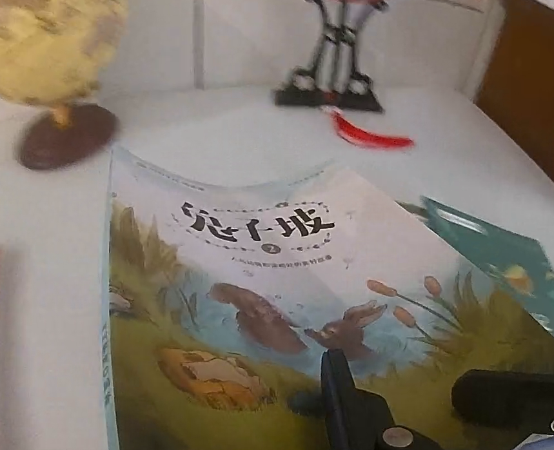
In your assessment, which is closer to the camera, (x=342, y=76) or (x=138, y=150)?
(x=138, y=150)

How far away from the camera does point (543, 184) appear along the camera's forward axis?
485mm

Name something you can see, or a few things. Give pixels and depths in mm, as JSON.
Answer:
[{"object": "globe", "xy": [46, 24], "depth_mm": 274}, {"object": "teal book", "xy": [502, 262], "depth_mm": 327}, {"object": "stand", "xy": [329, 97], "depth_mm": 543}]

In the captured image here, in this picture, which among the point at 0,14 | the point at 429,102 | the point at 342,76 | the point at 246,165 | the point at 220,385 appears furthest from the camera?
the point at 429,102

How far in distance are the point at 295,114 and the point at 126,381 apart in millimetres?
488

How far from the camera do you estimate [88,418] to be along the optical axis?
22.1 cm

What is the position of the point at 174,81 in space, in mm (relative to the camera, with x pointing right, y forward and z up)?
(-151, 549, 215)

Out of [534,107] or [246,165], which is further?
[534,107]

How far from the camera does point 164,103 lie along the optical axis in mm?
524

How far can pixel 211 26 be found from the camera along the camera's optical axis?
0.505m

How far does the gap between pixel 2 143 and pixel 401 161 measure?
20.98 inches

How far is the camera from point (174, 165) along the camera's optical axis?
1.385ft

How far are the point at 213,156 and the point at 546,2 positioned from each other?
0.716 m

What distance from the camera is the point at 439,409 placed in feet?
0.388

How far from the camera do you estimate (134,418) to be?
71 millimetres

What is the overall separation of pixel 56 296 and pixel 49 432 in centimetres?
11.6

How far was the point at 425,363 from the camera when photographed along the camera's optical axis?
135 millimetres

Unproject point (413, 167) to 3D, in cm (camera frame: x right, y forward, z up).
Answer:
(16.7, 46.5, 7.3)
